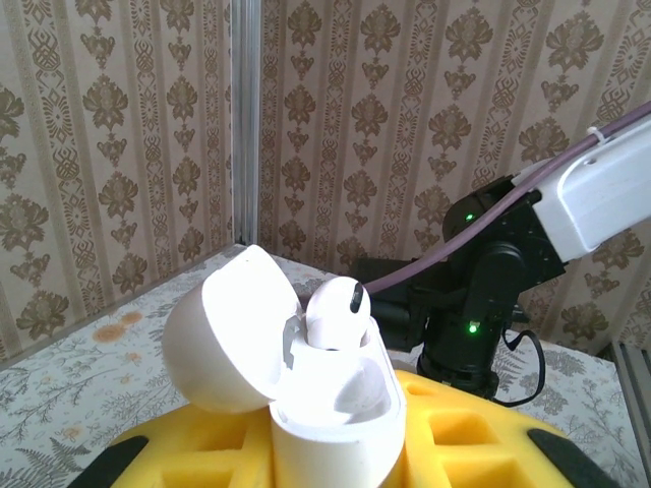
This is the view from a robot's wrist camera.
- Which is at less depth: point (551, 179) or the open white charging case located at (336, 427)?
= open white charging case located at (336, 427)
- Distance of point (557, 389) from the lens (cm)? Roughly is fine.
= 53
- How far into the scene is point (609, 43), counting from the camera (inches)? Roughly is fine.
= 20
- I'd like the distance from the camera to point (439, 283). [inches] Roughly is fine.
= 12
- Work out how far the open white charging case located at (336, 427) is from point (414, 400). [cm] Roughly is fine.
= 2
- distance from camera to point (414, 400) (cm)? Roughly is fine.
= 7
